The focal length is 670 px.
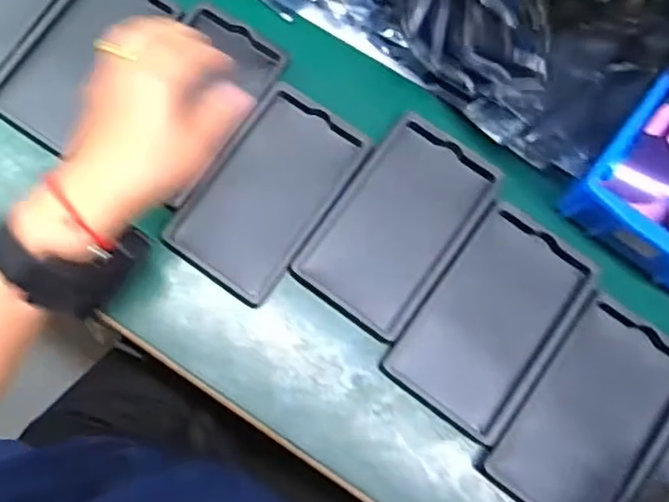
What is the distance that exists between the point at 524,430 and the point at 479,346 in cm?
6.4

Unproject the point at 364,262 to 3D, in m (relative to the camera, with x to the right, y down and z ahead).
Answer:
(0.019, 0.008, 0.529)

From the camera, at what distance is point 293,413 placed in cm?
50.4

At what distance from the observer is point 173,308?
51.2 centimetres

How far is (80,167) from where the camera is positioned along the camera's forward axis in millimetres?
380

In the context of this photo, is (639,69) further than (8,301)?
Yes

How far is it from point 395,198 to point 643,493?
26.7cm

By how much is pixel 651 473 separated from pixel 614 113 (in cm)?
25.8

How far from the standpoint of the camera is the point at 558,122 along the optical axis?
539mm

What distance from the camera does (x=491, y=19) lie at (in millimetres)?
501

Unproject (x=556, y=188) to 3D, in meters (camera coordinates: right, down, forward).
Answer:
(0.166, -0.050, 0.563)

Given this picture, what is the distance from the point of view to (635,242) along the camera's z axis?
54.0 cm

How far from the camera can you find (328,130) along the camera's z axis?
1.777 ft

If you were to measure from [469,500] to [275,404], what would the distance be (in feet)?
0.488

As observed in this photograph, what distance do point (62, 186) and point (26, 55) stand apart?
21.0cm

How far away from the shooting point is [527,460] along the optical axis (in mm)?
516

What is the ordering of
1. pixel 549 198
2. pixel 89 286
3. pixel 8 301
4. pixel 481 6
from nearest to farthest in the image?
pixel 8 301
pixel 89 286
pixel 481 6
pixel 549 198

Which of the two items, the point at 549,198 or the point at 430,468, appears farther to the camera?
the point at 549,198

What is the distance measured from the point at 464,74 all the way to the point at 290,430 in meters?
0.296

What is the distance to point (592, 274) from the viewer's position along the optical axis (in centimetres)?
55.3

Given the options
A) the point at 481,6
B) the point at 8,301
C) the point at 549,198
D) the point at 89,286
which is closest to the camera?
the point at 8,301

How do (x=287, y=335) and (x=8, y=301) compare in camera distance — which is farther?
(x=287, y=335)

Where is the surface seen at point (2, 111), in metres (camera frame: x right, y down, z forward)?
(-0.269, -0.113, 0.503)
